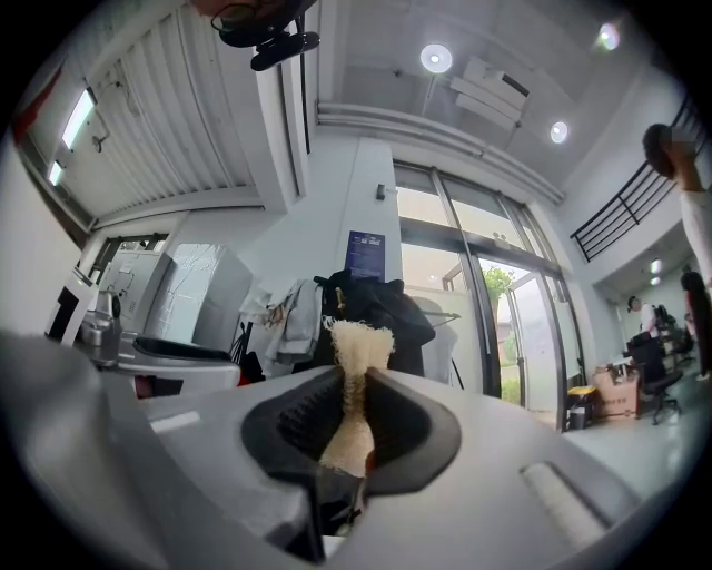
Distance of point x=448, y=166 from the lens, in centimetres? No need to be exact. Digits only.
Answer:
292
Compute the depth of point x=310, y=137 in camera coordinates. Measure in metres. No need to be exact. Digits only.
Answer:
2.24
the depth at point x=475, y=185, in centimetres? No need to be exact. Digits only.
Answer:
312
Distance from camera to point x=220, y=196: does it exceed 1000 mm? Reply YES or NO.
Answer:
YES
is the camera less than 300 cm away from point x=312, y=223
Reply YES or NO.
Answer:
YES
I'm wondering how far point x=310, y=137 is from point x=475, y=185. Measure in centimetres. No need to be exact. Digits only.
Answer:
368
